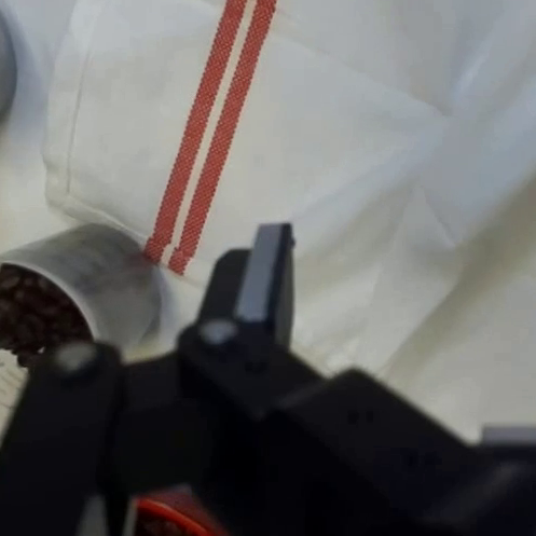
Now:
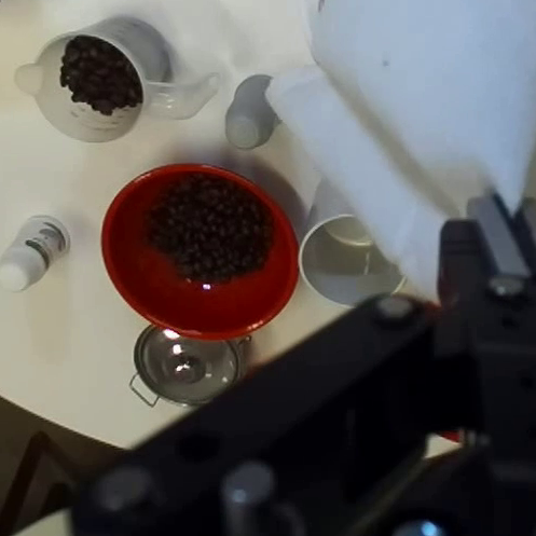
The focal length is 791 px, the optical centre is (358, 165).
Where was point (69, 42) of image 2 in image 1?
[2, 266]
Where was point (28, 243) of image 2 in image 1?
out of view
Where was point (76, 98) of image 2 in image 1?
out of view
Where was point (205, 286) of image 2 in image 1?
out of view
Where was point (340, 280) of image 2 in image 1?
out of view
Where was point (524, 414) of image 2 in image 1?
on the gripper
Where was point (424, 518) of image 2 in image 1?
on the gripper
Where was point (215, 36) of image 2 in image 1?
hidden
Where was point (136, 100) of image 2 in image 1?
hidden
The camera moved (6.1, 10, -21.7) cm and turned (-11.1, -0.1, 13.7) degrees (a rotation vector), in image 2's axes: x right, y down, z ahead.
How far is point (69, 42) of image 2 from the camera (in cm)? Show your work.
Same point in image 1: (2, 266)
Lens distortion: small
Without the rotation = (2, 266) rotated by (11.1, 0.1, -13.7) degrees = (25, 194)
Parallax in y = 194 - 42 = 152 px
Pixels from centre = 194 - 165 = 29 px
Depth = (focal length * move down - pixels from centre * move ahead) / parallax = (791 * 10 - 29 * (-21.7)) / 152 = (7910 - (-629.3)) / 152 = 8539.3 / 152 = 56.2 cm
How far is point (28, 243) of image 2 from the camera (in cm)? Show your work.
Same point in image 1: out of view, so can't triangulate
Estimated depth: about 66.2 cm
